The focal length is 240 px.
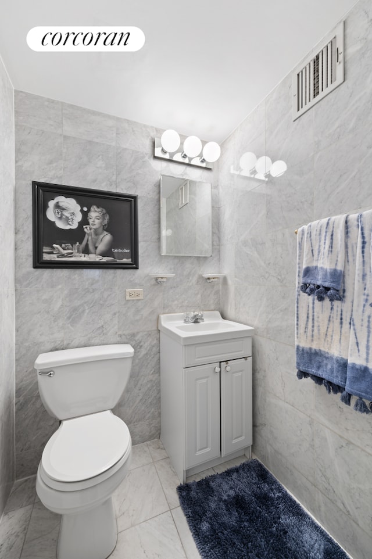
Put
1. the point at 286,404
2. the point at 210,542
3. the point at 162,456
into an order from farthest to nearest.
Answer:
1. the point at 162,456
2. the point at 286,404
3. the point at 210,542

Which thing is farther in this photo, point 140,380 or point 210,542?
point 140,380

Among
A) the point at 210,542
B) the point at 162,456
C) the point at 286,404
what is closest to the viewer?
the point at 210,542

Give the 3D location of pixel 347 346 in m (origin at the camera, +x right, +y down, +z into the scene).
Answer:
(0.64, 0.27, 0.95)

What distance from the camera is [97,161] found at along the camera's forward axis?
5.39 ft

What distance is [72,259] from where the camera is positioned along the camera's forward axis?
5.15 feet

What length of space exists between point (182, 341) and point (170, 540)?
89 cm

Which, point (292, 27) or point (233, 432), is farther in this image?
point (233, 432)

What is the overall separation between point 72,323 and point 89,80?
1.48 metres

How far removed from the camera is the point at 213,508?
1231 millimetres

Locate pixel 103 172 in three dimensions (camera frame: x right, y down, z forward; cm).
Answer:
(-58, -75, 166)

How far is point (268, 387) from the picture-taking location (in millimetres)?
1513

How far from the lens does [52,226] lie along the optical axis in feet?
5.01

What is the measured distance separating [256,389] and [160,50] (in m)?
2.06

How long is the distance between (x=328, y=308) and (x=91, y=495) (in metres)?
1.22

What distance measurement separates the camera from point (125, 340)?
1706mm

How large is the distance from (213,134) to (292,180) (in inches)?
36.7

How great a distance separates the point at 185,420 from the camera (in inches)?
54.8

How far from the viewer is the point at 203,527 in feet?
3.73

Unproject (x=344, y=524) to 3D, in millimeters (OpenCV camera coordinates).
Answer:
(697, 1078, 1047)

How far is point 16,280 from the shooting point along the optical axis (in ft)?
4.76

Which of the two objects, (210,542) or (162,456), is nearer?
(210,542)

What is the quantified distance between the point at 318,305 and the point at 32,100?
203 centimetres
